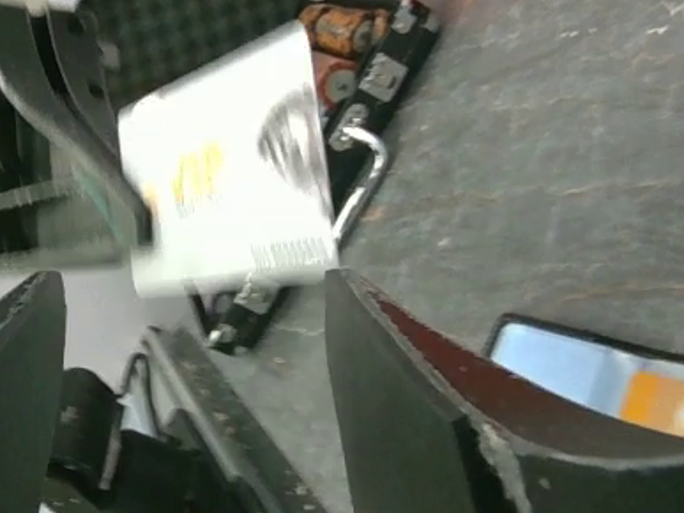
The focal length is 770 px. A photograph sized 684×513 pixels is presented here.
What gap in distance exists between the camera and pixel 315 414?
483mm

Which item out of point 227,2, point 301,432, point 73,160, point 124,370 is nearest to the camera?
point 73,160

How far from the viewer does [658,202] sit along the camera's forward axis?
13.22 inches

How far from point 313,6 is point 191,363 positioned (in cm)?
34.7

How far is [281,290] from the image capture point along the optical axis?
0.58m

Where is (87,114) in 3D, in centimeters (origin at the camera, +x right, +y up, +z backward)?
(-8.7, 4.9, -24.9)

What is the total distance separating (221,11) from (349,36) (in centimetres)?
19.2

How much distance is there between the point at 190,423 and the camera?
0.63m

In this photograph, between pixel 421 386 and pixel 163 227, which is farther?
pixel 163 227

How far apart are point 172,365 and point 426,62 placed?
373 mm

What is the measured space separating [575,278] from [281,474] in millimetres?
233

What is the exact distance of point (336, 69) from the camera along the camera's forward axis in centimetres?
58.8

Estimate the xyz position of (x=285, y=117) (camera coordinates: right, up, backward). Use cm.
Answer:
(-1.4, 3.3, -17.9)

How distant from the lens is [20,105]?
0.24 metres

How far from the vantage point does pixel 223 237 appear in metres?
0.19

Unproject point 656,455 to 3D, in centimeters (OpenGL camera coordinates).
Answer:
(2.4, -1.6, -6.7)

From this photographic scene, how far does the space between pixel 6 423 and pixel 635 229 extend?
29.3 centimetres

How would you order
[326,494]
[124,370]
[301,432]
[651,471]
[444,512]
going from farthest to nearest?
[124,370], [301,432], [326,494], [444,512], [651,471]

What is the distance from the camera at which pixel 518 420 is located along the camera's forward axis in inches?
3.23

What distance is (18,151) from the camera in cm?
25.8

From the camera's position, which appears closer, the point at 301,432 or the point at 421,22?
the point at 301,432

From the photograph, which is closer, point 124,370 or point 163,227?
point 163,227

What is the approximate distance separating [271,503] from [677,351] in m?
0.28
